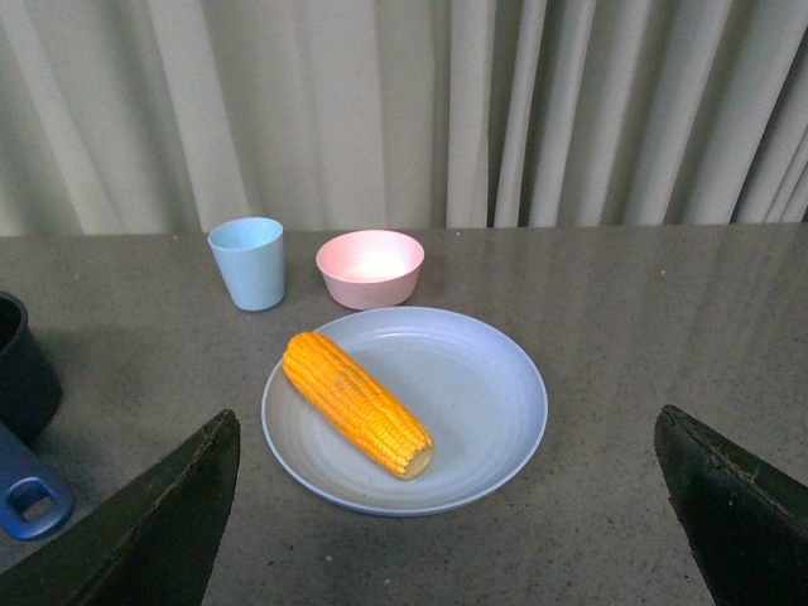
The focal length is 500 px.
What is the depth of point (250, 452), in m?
0.39
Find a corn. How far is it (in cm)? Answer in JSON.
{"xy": [357, 404], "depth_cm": 36.8}
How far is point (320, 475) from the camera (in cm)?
35.6
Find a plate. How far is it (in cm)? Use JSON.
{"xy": [458, 373], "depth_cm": 45.7}
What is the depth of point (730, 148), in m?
0.65
